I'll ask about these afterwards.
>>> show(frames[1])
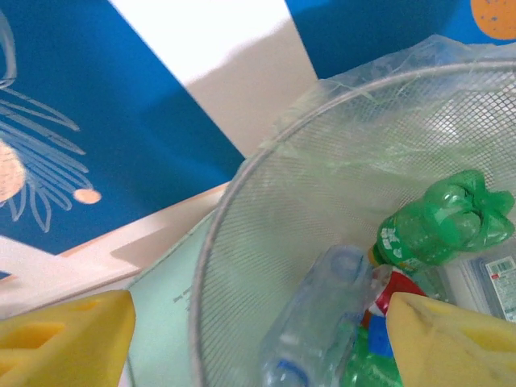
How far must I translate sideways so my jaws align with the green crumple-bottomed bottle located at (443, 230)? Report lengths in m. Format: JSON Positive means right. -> {"right_m": 0.142}
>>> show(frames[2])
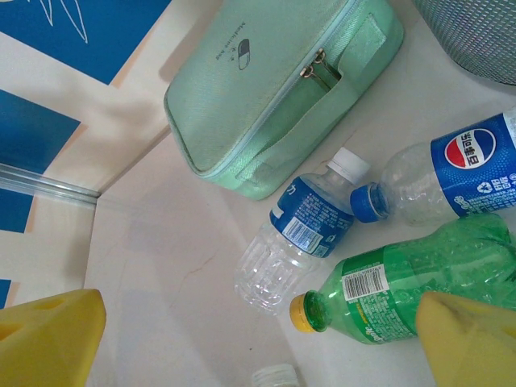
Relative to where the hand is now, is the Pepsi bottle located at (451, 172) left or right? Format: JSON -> {"answer": "right"}
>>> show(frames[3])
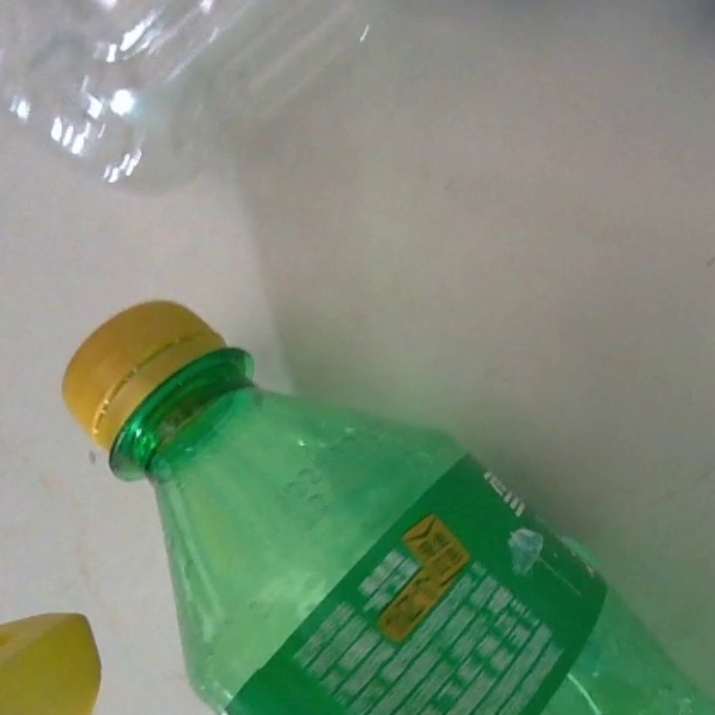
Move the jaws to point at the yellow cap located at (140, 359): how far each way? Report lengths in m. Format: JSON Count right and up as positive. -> {"right_m": -0.047, "up_m": 0.030}
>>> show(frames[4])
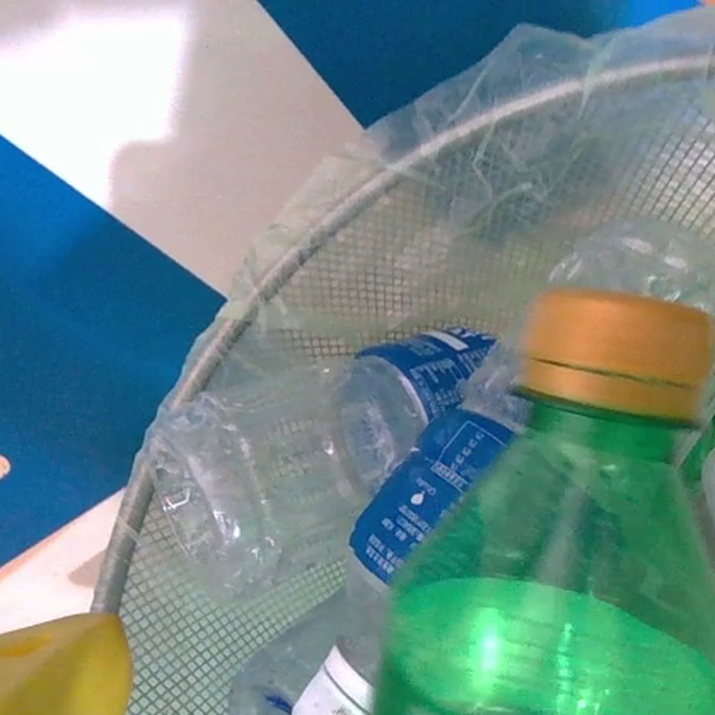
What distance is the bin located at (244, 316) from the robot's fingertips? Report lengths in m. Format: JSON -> {"answer_m": 0.163}
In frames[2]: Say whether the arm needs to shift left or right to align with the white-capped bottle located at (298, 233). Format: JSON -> {"answer": "right"}
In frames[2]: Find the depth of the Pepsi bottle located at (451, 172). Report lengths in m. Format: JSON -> {"answer_m": 0.192}
